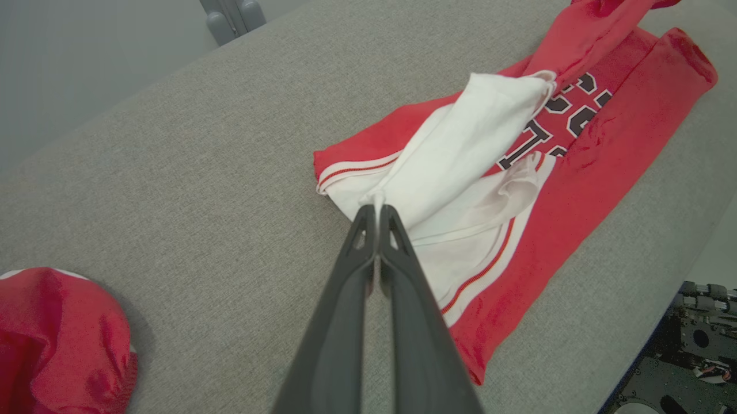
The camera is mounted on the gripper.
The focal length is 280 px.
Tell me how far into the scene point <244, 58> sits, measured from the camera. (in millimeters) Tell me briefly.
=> Roughly 306 millimeters.
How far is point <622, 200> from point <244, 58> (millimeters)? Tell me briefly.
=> About 399 millimeters apart.
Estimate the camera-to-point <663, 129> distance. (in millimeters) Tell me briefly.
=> Roughly 263 millimeters from the viewpoint.
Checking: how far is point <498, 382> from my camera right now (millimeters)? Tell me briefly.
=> Maybe 193 millimeters.
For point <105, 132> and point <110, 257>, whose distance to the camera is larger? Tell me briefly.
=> Point <105, 132>, I'd say.
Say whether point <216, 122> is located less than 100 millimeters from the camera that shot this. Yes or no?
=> No
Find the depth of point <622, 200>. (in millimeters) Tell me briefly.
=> 244 millimeters from the camera.
